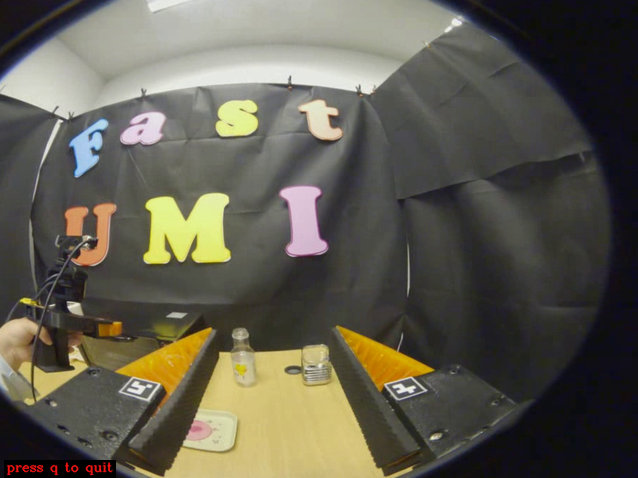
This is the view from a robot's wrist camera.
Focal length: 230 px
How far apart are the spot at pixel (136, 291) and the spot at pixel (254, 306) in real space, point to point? ~481 mm
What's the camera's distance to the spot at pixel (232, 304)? ~750 mm
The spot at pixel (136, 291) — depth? ~652 mm
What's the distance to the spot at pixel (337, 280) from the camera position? ~847 mm
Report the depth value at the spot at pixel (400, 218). ~923 mm
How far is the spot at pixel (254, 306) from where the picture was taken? ~766 mm
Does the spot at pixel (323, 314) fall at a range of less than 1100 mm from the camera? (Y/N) Y
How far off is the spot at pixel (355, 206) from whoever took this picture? ~911 mm
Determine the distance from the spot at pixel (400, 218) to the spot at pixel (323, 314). ~535 mm
